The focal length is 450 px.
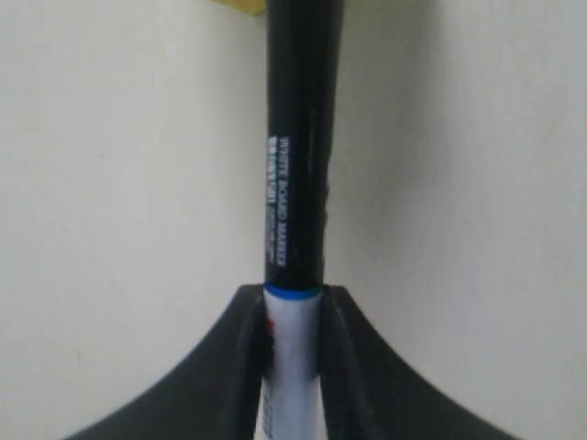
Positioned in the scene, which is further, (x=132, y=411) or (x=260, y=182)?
(x=260, y=182)

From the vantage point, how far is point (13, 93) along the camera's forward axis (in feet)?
0.619

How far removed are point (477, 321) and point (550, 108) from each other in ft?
0.223

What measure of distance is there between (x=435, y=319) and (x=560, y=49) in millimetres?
88

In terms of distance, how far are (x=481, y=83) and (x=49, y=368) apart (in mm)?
222

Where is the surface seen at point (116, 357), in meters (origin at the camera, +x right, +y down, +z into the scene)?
(-0.078, 0.070, 0.202)

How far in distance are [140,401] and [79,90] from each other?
14.5 cm

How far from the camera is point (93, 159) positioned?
18.3 cm

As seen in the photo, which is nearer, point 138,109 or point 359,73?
point 359,73

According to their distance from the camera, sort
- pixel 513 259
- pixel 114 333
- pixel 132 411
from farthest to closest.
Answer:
pixel 114 333
pixel 513 259
pixel 132 411

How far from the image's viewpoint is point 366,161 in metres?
0.147

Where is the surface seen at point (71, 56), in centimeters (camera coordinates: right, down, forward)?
(-8.5, -5.5, 17.5)

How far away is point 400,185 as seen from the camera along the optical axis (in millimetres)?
144

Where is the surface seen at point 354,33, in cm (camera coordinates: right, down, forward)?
(1.9, -5.1, 13.9)

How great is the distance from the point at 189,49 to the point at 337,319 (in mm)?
110

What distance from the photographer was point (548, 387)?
142 mm

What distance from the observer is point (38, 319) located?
21.3 centimetres

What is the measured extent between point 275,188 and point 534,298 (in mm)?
94

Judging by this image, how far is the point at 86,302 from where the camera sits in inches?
7.90

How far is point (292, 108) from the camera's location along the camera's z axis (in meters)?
0.088

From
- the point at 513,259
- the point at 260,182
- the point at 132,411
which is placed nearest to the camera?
the point at 132,411

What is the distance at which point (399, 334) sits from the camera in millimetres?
155
